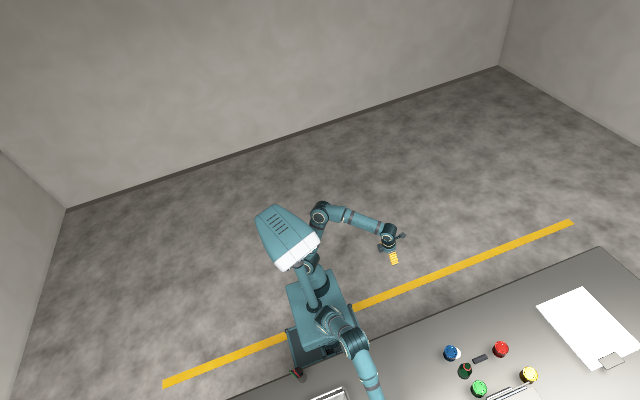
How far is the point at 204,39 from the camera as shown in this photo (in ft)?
11.41

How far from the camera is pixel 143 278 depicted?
3.35m

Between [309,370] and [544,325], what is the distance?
123.2 cm

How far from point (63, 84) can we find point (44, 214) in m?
1.58

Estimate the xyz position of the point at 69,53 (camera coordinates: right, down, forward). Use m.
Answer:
(-2.427, -1.419, 3.189)

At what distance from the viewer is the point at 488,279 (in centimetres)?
277.9

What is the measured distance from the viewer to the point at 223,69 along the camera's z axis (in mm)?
3744

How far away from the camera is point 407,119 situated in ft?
14.49

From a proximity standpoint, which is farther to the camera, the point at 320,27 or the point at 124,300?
the point at 320,27

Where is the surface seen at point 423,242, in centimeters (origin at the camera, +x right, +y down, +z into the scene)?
(98.0, 40.2, 311.7)

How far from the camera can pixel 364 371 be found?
1.20m

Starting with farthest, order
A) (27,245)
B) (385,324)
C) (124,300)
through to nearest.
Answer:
(27,245)
(124,300)
(385,324)

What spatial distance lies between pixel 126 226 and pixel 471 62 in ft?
16.81

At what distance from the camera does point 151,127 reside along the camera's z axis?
393.2cm

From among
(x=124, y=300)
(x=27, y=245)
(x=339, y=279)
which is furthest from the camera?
(x=27, y=245)

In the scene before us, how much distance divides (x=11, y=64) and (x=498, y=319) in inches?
177.63

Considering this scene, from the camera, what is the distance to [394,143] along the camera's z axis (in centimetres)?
413.2

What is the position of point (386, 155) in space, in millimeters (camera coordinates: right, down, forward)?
(810, -542, 4007)

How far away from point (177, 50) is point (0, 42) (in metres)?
1.48

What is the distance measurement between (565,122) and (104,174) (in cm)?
565.9

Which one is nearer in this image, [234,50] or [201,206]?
[234,50]

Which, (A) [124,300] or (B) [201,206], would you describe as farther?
(B) [201,206]

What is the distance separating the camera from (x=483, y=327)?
1728mm
